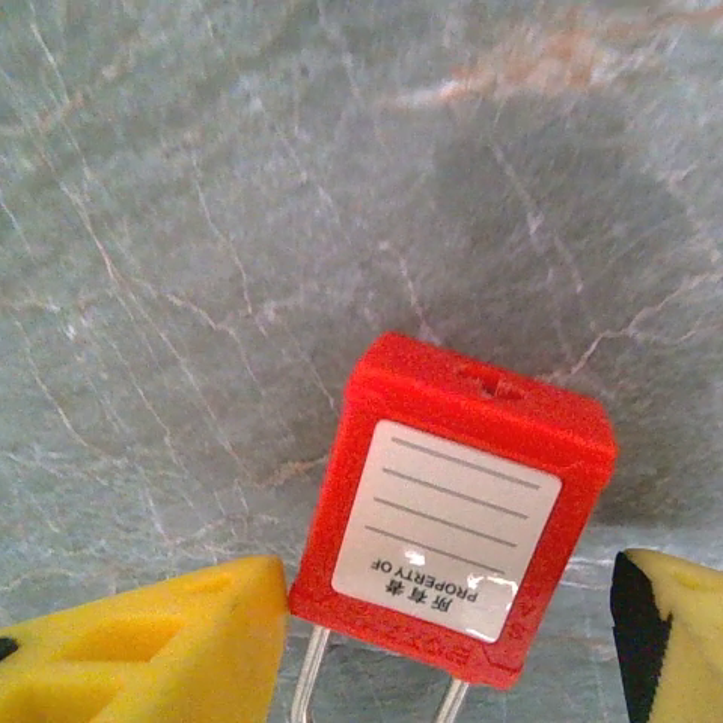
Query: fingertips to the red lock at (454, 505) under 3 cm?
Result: yes
